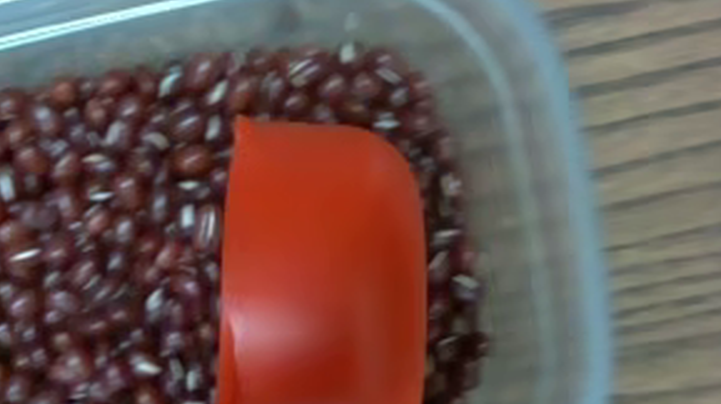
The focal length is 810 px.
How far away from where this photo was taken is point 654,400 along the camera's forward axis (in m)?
0.22

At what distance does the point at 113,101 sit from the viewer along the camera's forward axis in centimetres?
16.2

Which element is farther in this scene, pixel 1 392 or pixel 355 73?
pixel 355 73

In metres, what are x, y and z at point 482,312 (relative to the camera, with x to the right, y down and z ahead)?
(0.025, 0.024, 0.174)

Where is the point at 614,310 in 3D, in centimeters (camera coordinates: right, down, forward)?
(6.4, 2.8, 21.7)

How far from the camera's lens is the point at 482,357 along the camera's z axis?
17.2cm

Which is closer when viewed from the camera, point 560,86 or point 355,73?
point 560,86

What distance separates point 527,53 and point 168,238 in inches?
2.97

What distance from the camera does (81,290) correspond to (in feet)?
0.51

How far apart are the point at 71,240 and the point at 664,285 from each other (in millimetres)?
149

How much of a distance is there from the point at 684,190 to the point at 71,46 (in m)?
0.15

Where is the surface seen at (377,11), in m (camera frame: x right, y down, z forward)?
(0.003, -0.034, 0.155)

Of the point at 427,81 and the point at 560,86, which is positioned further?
the point at 427,81

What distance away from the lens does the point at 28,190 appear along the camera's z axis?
15.7cm

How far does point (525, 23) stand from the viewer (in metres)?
0.14

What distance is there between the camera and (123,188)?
0.16 meters

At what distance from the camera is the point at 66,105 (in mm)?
160

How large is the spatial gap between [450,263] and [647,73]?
8.2 cm

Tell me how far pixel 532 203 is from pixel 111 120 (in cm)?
8.3

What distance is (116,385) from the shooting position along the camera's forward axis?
6.12 inches

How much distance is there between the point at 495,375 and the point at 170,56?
0.301 feet
